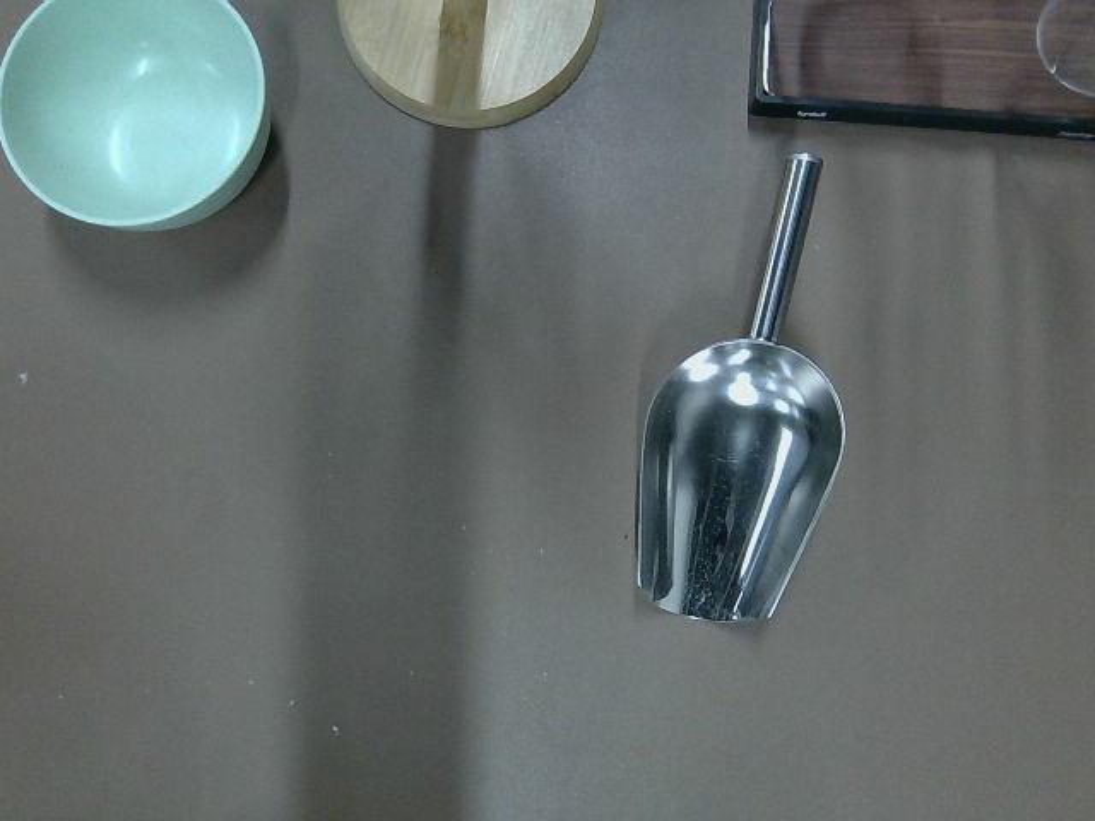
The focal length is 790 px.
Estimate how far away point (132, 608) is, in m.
0.42
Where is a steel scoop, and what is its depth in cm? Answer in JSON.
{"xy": [738, 496], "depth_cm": 39.9}
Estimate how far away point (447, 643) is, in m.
0.42
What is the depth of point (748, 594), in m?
0.40
